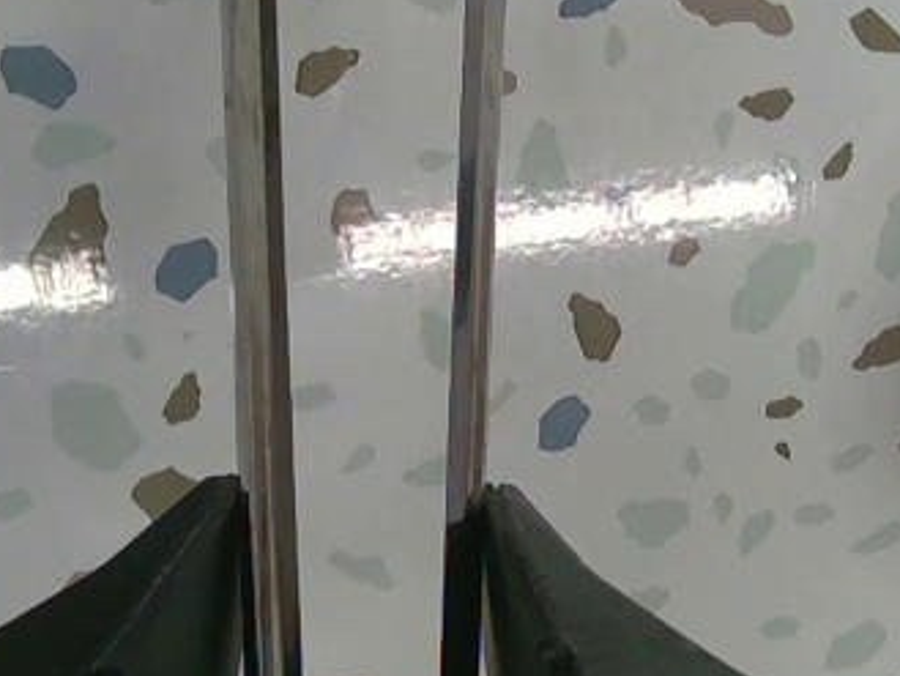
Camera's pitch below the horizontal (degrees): 67
